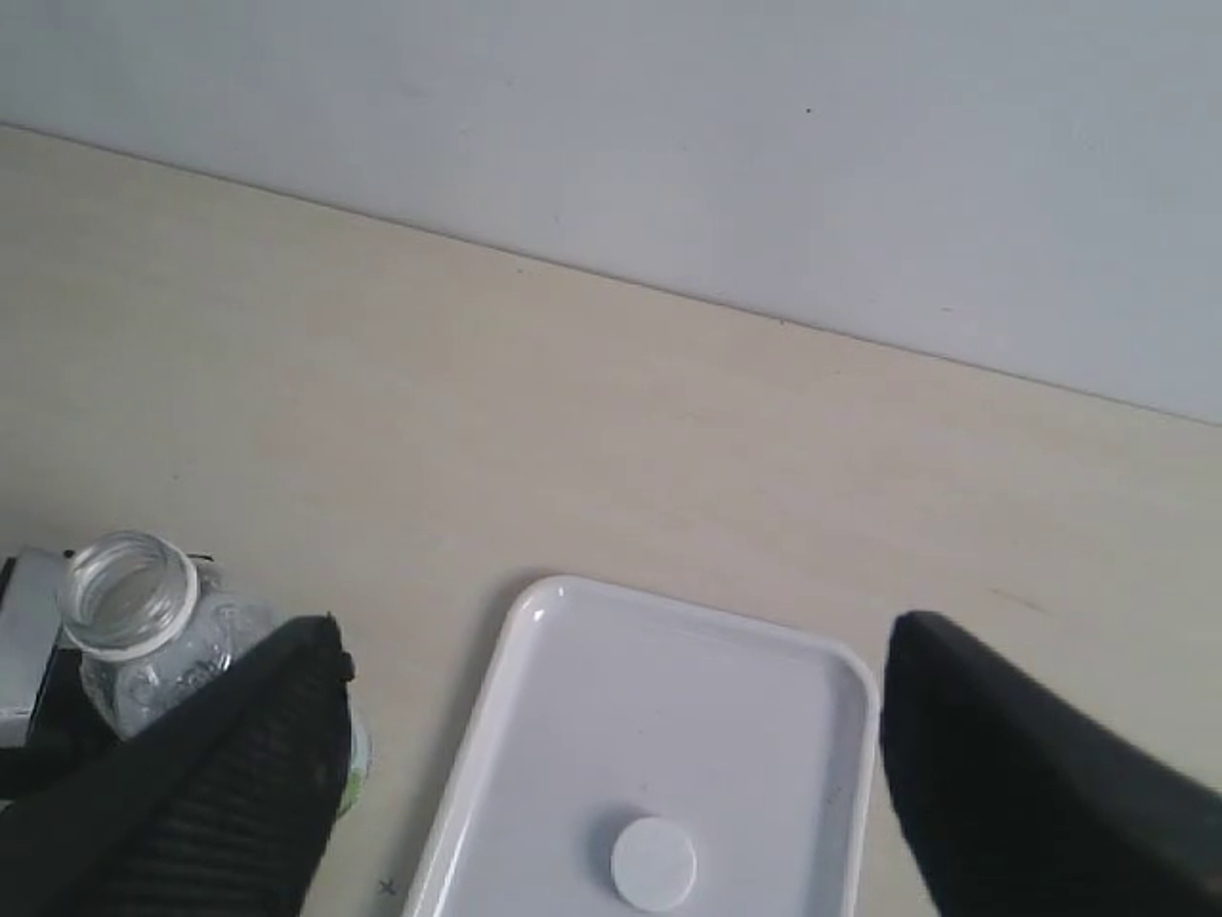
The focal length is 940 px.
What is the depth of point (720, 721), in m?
0.48
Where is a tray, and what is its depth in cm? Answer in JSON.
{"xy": [726, 698], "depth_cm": 48.7}
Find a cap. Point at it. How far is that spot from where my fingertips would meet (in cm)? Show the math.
Where the fingertips would meet: at (620, 686), depth: about 12.0 cm
Cap: at (653, 866), depth: about 43.9 cm
Ahead = object depth - fingertip depth = 43.9 - 12.0 = 31.9 cm
Right of the fingertips: about 2.0 cm
Down from the fingertips: about 17.2 cm
Total distance = sqrt(ahead^2 + right^2 + down^2) = sqrt(31.9^2 + 2.0^2 + 17.2^2) = 36.3 cm
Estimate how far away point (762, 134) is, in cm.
49.0
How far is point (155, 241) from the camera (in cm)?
70.5
